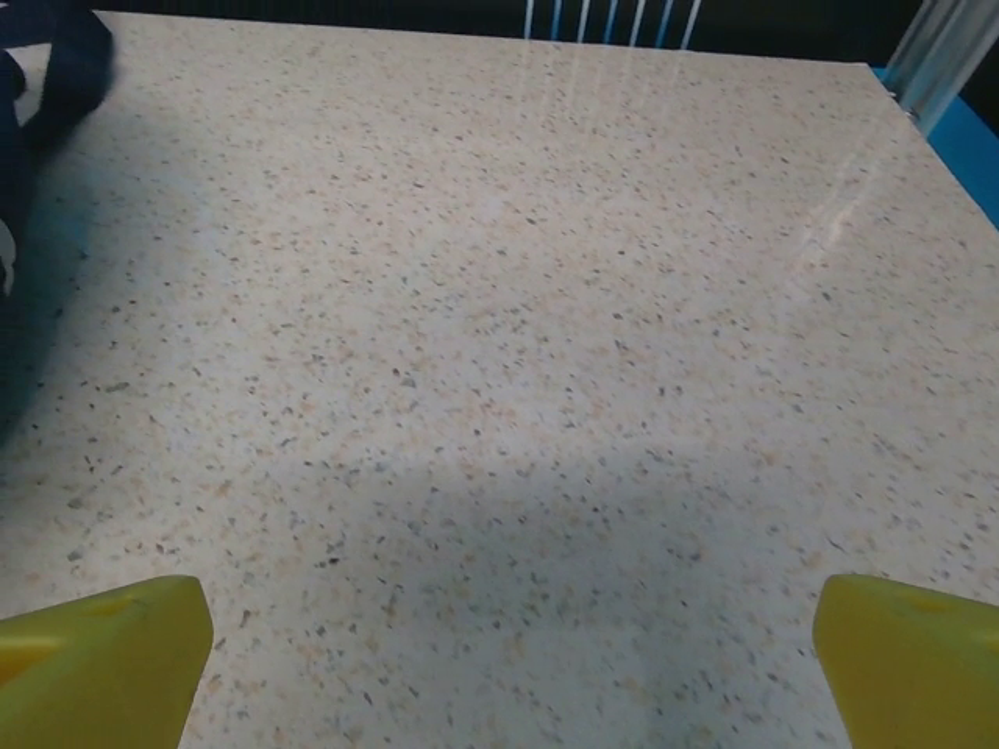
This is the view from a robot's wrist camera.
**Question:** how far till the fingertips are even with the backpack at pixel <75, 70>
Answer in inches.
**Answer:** 10.9 inches

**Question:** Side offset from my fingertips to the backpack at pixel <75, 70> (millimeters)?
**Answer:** left: 219 millimeters

